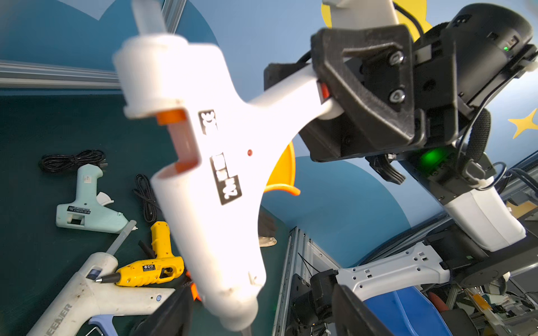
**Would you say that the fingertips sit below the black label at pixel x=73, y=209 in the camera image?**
Yep.

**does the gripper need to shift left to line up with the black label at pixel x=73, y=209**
yep

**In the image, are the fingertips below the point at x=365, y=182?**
Yep.

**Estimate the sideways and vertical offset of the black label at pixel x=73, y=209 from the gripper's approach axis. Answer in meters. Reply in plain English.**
In the gripper's frame, pointing the fingers straight at the black label at pixel x=73, y=209 calls for a shift of 0.304 m left and 0.083 m down.

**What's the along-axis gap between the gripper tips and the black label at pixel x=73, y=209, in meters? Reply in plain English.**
Measured along the approach axis, the fingertips are short of the black label at pixel x=73, y=209 by 0.185 m.

